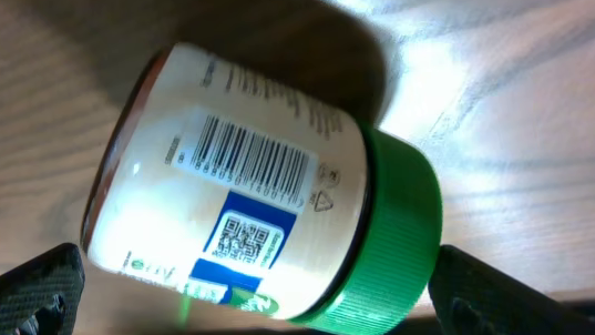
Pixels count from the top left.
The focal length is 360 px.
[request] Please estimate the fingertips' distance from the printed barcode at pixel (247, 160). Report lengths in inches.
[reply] 1.2
